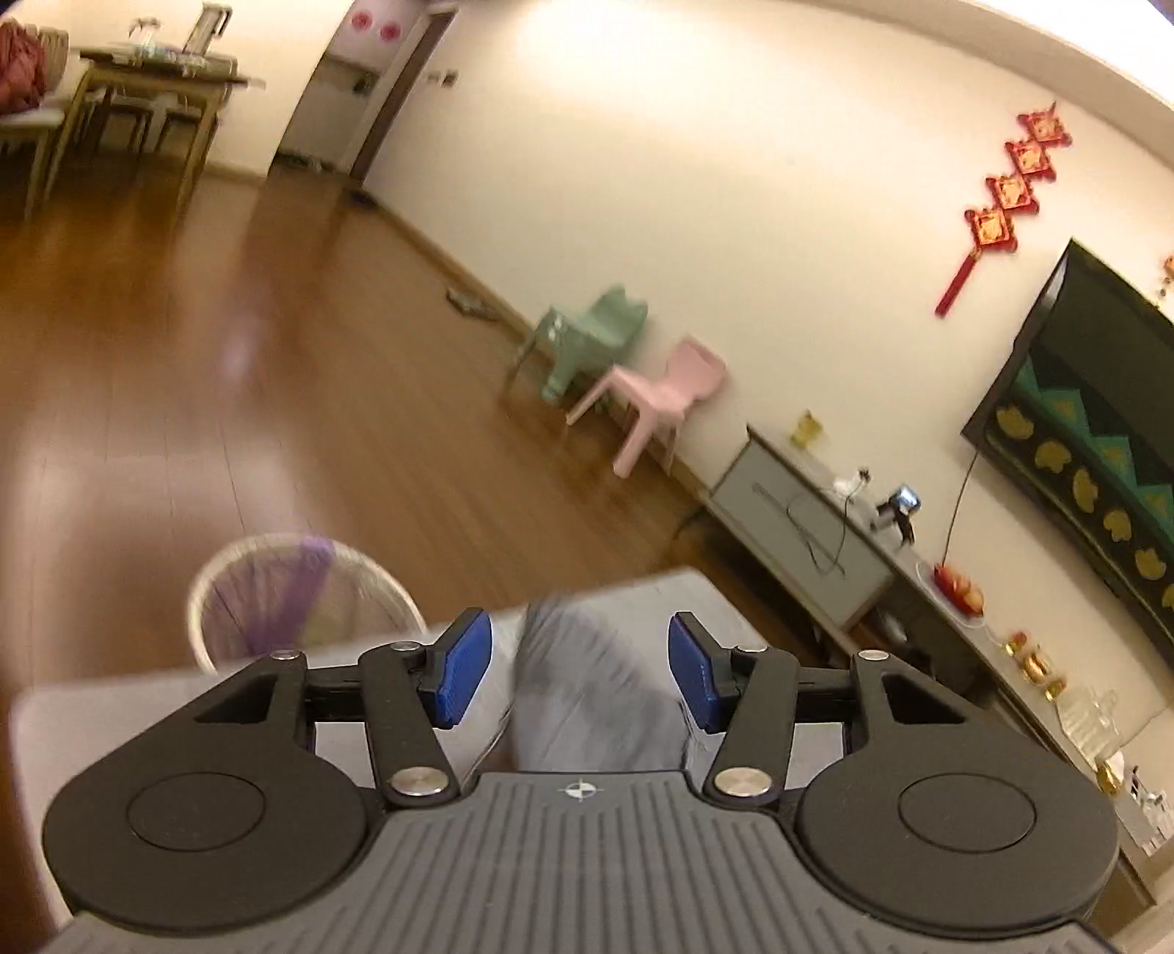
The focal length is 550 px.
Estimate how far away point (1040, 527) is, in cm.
132.3
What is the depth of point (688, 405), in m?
2.152
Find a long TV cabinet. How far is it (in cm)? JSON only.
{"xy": [808, 529], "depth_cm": 155.7}
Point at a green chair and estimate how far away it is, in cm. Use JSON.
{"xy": [588, 338], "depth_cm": 225.4}
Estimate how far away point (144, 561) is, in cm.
79.0
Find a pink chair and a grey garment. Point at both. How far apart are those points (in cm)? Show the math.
Pink chair: at (661, 397), depth ≈ 212.5 cm
Grey garment: at (595, 690), depth ≈ 40.5 cm
Gap across the image ≈ 60.5 cm
Depth gap = 212.5 − 40.5 = 172.0 cm
Distance = √(gap across the image² + depth gap²) = √(60.5² + 172.0²) = 182.3 cm
